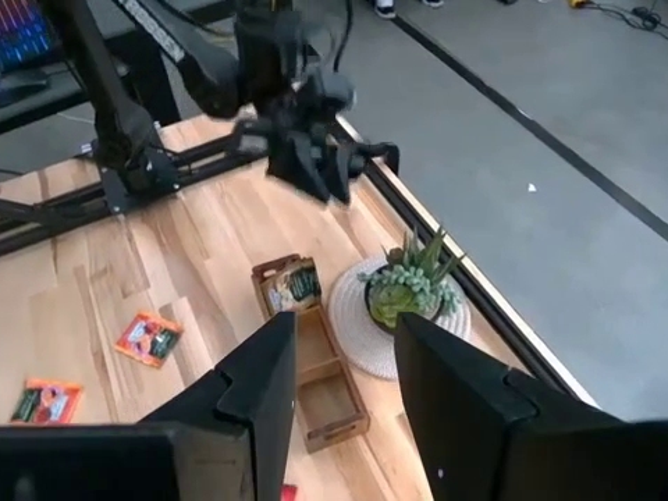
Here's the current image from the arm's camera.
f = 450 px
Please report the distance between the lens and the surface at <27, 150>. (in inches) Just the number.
79.5
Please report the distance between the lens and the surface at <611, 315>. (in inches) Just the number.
62.4
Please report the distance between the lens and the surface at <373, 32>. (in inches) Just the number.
106.2
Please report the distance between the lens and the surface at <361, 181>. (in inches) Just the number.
31.5
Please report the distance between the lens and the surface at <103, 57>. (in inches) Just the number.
23.2
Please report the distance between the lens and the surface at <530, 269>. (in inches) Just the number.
67.1
